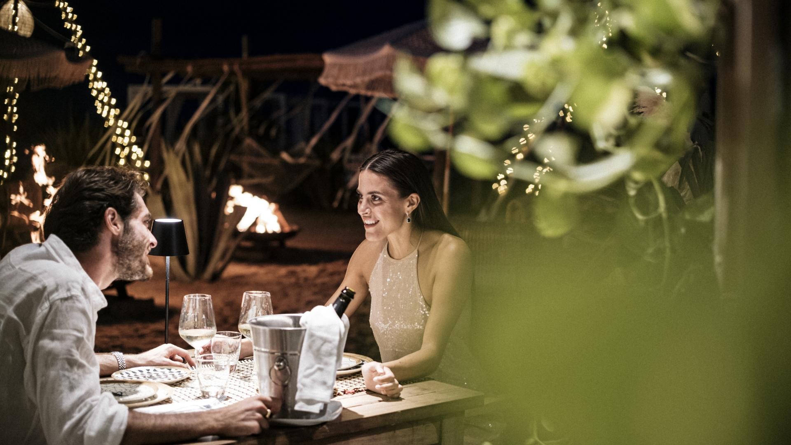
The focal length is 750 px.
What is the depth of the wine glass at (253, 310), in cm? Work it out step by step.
Edge pixels: (258, 290), (250, 338)
Actual size ≈ 15.2 cm
Size in the image = √((258 − 250)² + (338 − 290)²) = 49 px
Depth = focal length × actual size / size in the image = 750 × 15.2 / 49 = 232.7 cm
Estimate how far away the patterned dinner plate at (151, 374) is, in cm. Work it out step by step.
Edge pixels: (111, 375), (190, 375)
Actual size ≈ 23.0 cm
Size in the image = 190 − 111 = 79 px
Depth = focal length × actual size / size in the image = 750 × 23.0 / 79 = 218.4 cm
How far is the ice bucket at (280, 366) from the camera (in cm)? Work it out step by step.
Edge pixels: (275, 314), (288, 417)
Actual size ≈ 23.1 cm
Size in the image = √((288 − 275)² + (417 − 314)²) = 104 px
Depth = focal length × actual size / size in the image = 750 × 23.1 / 104 = 166.6 cm
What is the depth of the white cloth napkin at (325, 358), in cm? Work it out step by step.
Edge pixels: (323, 306), (317, 412)
Actual size ≈ 23.9 cm
Size in the image = √((323 − 317)² + (412 − 306)²) = 106 px
Depth = focal length × actual size / size in the image = 750 × 23.9 / 106 = 169.1 cm
